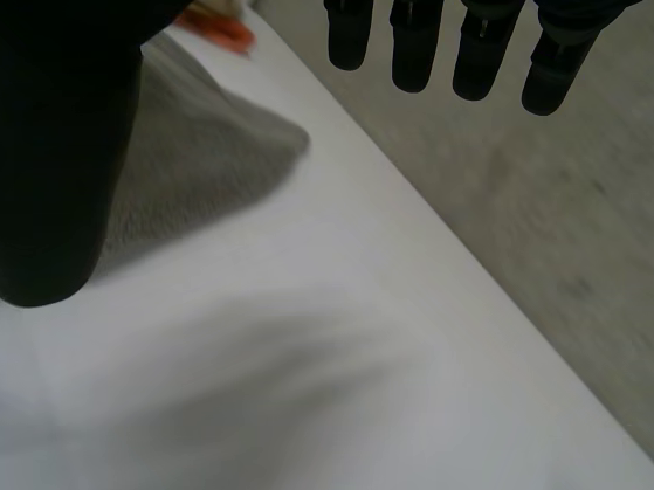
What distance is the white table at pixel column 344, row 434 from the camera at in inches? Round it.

The distance from the camera to the white table at pixel column 344, row 434 is 10 inches.

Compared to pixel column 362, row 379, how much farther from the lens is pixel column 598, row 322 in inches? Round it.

Along the optical axis, pixel column 598, row 322 is offset behind pixel column 362, row 379 by 9 inches.

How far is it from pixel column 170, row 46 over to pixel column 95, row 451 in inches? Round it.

The distance from pixel column 170, row 46 to pixel column 95, row 451 is 18 inches.

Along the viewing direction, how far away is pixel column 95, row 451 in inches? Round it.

Measured from the camera, pixel column 95, row 451 is 7 inches away.

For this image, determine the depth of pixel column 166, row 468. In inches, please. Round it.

Pixel column 166, row 468 has a depth from the camera of 7 inches.

